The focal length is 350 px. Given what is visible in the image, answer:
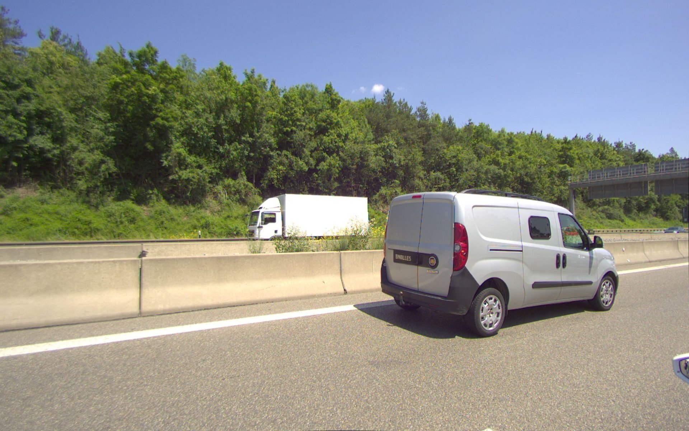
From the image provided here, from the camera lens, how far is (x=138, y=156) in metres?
32.6

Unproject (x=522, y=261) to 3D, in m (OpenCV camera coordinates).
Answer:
(2.50, 0.59, 5.02)

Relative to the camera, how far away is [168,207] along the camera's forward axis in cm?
3046

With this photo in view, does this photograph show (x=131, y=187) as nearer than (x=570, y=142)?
Yes

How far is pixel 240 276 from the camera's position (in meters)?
6.16

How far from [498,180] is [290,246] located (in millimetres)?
54400

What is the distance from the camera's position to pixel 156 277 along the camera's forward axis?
545cm

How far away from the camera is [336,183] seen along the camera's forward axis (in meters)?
39.6

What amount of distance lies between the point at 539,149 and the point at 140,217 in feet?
216

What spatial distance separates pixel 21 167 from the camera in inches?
1122

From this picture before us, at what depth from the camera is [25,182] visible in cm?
2724

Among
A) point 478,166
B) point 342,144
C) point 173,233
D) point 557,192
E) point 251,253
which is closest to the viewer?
point 251,253

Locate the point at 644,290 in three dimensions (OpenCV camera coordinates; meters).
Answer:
(6.72, 1.56, 7.97)

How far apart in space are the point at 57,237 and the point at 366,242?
78.9 ft

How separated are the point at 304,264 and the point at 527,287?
12.4 ft

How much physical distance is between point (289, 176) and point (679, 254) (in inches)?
1220

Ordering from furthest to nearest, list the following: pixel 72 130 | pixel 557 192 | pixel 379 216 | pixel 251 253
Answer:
pixel 557 192, pixel 72 130, pixel 251 253, pixel 379 216

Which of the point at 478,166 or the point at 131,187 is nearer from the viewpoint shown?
the point at 131,187

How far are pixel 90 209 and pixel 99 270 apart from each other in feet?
90.8

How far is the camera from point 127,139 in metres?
32.8

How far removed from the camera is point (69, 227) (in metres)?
25.0

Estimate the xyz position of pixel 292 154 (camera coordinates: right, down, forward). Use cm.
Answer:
(-571, -631, 3670)
